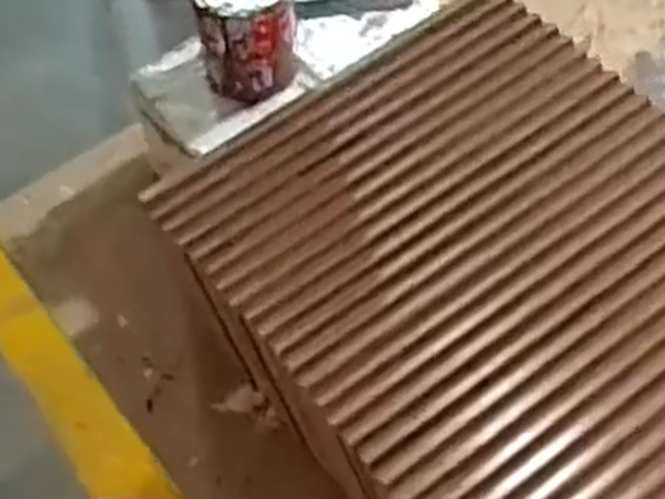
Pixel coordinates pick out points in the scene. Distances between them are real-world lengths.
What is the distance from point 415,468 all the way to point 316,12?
0.359 m

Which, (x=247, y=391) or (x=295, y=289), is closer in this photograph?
(x=295, y=289)

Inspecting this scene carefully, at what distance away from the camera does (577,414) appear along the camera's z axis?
531 mm

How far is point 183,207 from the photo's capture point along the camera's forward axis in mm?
612

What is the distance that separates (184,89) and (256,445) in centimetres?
25.1

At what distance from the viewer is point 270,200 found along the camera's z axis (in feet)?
2.029

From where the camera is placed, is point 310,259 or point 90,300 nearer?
point 310,259

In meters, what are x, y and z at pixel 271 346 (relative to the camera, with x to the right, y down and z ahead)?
(-0.034, 0.054, 0.552)

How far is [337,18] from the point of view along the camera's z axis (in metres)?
0.716

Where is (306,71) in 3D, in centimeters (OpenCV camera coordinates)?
(-1.8, -12.3, 68.6)

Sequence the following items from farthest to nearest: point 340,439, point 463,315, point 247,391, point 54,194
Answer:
point 54,194, point 247,391, point 463,315, point 340,439

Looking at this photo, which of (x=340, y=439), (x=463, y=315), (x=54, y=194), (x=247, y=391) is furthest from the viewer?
(x=54, y=194)

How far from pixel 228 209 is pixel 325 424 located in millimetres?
161

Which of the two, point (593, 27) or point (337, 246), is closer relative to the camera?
point (337, 246)

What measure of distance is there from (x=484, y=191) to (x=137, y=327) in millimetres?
262

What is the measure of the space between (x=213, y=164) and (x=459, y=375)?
8.45 inches

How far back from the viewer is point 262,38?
642 millimetres

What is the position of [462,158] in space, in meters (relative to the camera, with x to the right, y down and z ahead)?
(0.084, -0.059, 0.637)

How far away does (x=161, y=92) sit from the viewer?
2.256 feet

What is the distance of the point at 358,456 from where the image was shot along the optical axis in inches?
20.25

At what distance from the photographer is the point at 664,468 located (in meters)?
0.512

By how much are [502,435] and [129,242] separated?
0.343 meters

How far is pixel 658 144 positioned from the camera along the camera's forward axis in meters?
0.625
